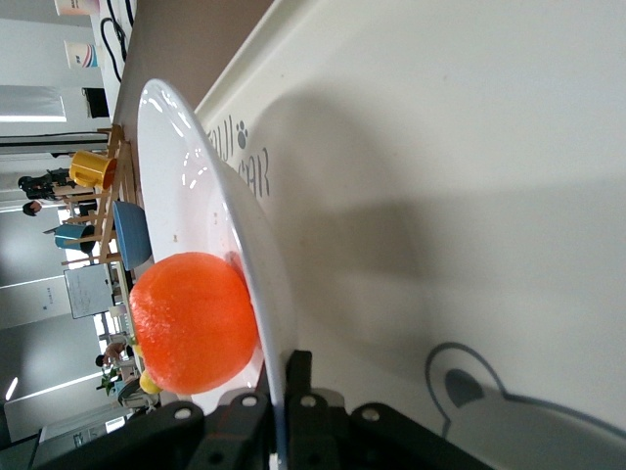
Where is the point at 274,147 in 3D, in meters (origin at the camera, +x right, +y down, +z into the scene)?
(-0.024, -0.052, 0.222)

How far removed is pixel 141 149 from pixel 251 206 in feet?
0.445

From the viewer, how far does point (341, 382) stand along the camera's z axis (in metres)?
0.201

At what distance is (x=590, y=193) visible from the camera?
89 mm

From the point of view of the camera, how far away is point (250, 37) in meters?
0.205

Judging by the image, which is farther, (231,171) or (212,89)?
(212,89)

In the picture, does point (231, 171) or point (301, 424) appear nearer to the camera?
point (301, 424)

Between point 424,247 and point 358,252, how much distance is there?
4.0 cm

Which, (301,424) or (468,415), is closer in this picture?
(301,424)

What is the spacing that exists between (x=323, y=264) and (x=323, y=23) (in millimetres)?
113

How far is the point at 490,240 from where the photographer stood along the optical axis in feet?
0.374

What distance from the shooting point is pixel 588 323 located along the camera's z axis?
9.4 centimetres

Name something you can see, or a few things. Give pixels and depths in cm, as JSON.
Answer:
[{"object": "tray", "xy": [469, 175], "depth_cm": 11.6}, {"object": "orange", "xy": [192, 321], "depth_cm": 17.2}]

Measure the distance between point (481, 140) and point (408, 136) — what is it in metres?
0.030

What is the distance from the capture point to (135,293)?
0.178 metres

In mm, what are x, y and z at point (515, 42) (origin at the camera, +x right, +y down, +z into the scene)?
(52, -51, 98)

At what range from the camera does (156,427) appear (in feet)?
0.340

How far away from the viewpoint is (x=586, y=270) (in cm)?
9.3
